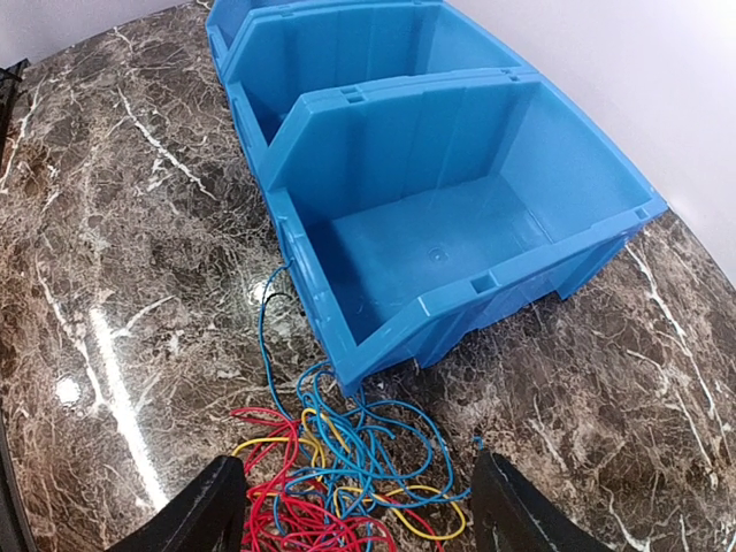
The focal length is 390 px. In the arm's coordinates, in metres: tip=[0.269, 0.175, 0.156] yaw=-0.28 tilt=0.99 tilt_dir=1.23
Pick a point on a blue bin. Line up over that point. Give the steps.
Blue bin: pixel (292, 51)
Spot straight below the gripper: (336, 483)
Error right in the picture ~ -0.056 m
Error up in the picture ~ 0.344 m
Picture right, in the arm's axes = (cos(yaw), sin(yaw)) = (cos(-0.28), sin(-0.28)) = (0.961, -0.276)
Picture up, in the arm's axes = (-sin(yaw), cos(yaw)) = (0.276, 0.961)
Move = error right * picture right + error up * picture up = -0.056 * (0.961, -0.276) + 0.344 * (0.276, 0.961) = (0.041, 0.346) m
Target = tip + move = (0.269, 0.175) + (0.041, 0.346) = (0.310, 0.521) m
Distance to move = sqrt(0.041**2 + 0.346**2) = 0.348 m
Lined up before the move (within 0.02 m)? 0.348 >= 0.02, so no
